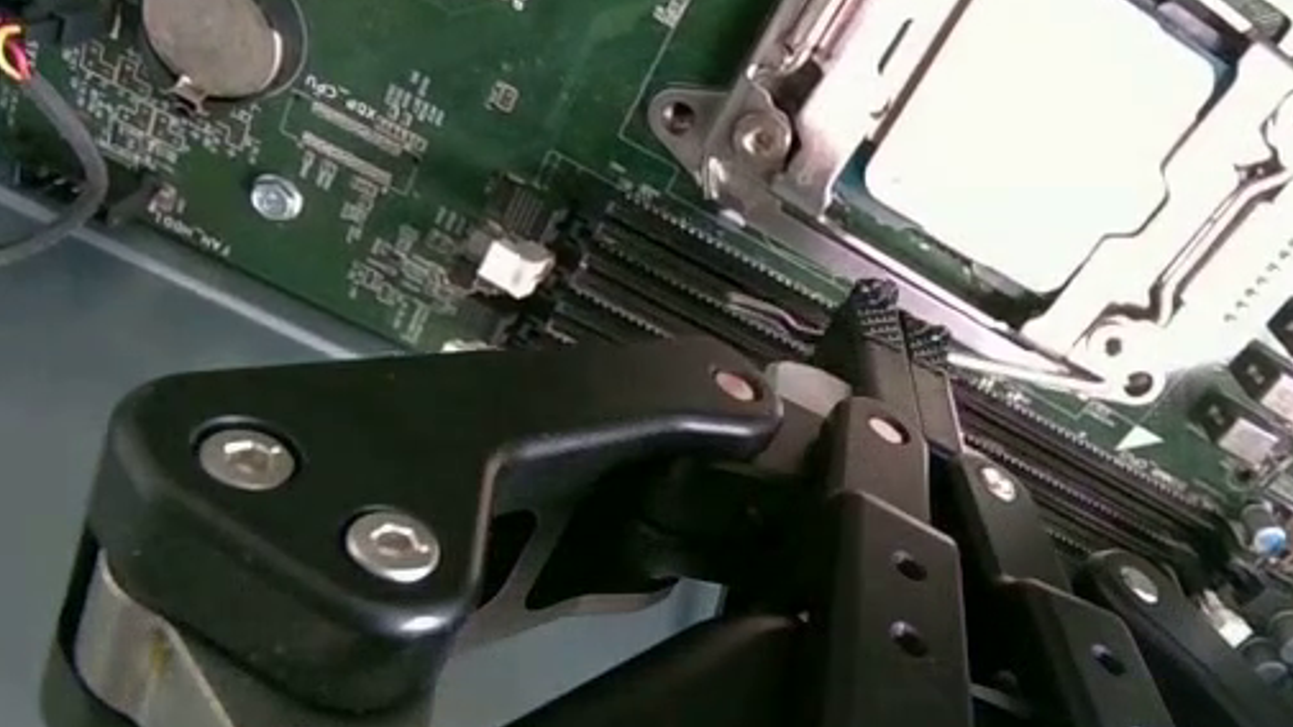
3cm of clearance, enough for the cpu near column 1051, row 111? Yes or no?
No.
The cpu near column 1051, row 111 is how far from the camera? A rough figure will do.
Roughly 15cm.
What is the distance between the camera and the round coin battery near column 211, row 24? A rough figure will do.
Close to 15cm.
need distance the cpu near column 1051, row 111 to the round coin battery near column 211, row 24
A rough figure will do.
approx 13cm
